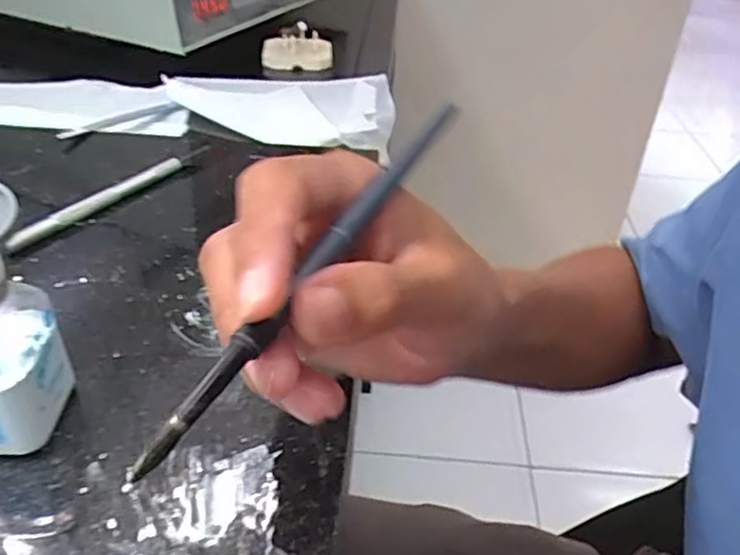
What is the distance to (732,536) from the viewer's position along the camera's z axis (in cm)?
29.8

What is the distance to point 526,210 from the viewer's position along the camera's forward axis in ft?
3.80

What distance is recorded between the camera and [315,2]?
0.74 meters

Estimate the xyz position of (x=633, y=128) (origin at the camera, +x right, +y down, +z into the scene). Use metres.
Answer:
(0.483, -0.272, 1.192)

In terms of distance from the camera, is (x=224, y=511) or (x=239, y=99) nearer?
(x=224, y=511)

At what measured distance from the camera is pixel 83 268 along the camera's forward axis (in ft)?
1.04

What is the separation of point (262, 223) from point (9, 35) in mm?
653

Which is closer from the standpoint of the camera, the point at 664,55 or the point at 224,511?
the point at 224,511

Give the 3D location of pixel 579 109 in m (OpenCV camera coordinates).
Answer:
(0.362, -0.290, 1.127)

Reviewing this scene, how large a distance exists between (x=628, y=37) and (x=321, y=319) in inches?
44.97

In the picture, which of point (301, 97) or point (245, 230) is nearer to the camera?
point (245, 230)

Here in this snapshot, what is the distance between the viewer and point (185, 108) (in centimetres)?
52.9

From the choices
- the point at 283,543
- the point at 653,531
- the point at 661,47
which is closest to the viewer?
the point at 283,543

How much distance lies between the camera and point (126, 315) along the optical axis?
0.29m

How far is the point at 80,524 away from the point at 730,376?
0.27 metres

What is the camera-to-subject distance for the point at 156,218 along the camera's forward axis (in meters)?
0.36

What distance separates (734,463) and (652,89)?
1.03m

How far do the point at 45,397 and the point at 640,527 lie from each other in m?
0.57

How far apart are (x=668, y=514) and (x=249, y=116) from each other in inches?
20.94

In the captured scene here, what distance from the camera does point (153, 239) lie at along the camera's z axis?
0.34 m

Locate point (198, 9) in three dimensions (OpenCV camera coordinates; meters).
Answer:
(-0.155, -0.241, 0.588)

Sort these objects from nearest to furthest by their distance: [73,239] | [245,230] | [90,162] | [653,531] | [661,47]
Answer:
[245,230], [73,239], [90,162], [653,531], [661,47]

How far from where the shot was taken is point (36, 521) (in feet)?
0.70
